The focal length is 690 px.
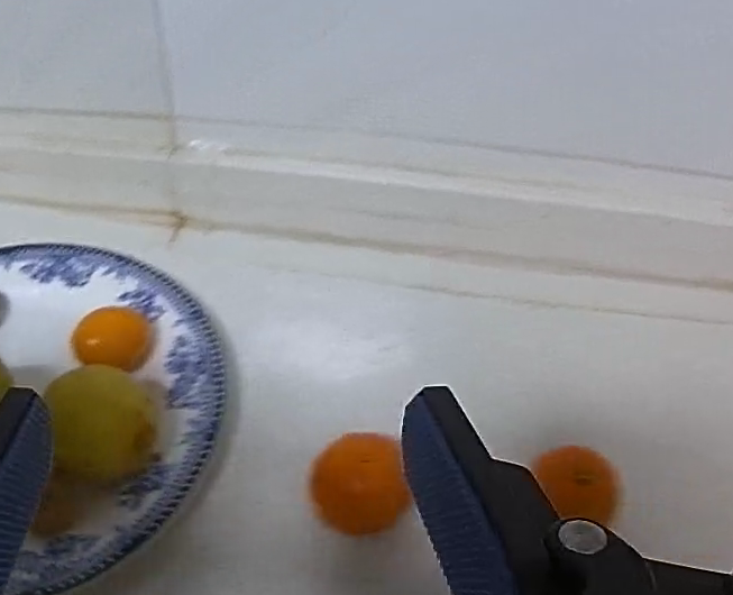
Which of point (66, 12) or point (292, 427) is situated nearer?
point (292, 427)

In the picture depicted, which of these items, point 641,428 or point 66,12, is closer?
point 641,428

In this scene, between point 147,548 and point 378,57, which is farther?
point 378,57

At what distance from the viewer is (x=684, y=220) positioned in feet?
1.155

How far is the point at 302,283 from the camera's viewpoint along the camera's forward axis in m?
0.373

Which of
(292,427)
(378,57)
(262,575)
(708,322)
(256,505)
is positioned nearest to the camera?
(262,575)

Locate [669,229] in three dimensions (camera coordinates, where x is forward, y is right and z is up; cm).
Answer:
(35.7, 16.9, 3.2)

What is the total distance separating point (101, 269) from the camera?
1.167ft

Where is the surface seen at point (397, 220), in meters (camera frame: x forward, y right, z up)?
(0.383, 0.018, 0.042)

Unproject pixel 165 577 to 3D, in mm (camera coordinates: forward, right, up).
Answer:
(245, -72, -110)

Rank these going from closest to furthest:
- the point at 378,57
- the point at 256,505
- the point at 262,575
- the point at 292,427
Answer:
the point at 262,575 → the point at 256,505 → the point at 292,427 → the point at 378,57

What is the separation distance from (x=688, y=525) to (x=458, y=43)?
248 mm

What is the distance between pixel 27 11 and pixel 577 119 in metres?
0.313

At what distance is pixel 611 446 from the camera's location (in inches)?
11.81

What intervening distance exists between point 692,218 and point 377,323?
18.2cm

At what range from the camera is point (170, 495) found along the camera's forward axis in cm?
25.8

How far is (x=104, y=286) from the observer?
0.349m

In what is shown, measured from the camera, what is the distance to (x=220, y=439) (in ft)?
0.972

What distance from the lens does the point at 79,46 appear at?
0.351 metres

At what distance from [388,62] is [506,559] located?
0.294 meters

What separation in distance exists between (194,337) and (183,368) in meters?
0.019

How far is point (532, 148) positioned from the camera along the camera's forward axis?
35.5 centimetres

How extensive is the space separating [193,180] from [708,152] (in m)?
0.292
